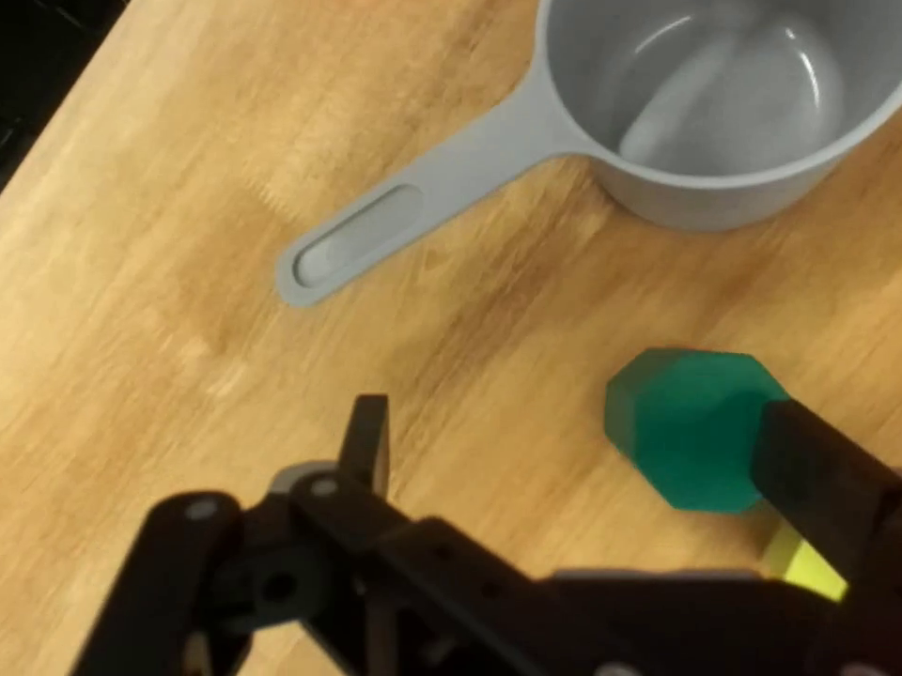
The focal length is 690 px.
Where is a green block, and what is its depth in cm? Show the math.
Pixel: (688, 395)
Edge pixels: (687, 508), (701, 351)
Span in pixels = sqrt((701 - 687)^2 + (508 - 351)^2) = 158 px
Physical span: about 3.8 cm
Depth = focal length * physical span / span in pixels = 690 * 3.8 / 158 = 16.6 cm
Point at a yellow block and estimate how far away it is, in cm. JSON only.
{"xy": [797, 564], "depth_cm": 15.8}
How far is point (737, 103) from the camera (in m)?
0.207
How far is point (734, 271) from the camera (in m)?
0.203
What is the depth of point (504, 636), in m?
0.075
